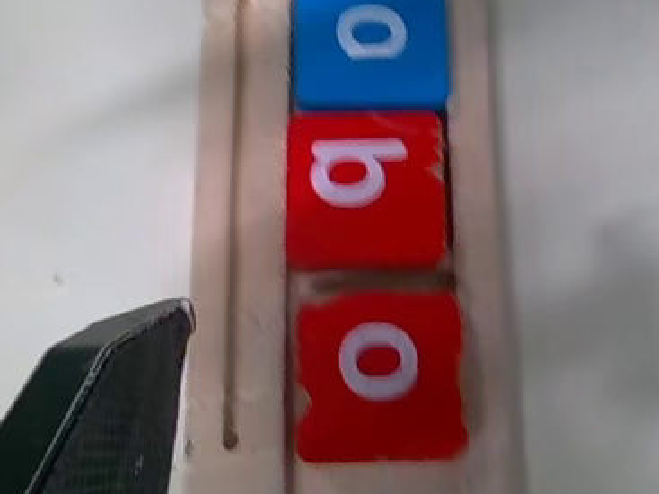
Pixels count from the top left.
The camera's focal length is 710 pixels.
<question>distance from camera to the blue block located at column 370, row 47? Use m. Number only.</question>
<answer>0.146</answer>
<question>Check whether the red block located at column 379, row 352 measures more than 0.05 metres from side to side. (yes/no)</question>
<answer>No</answer>
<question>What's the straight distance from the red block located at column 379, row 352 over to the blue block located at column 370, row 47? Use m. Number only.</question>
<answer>0.063</answer>
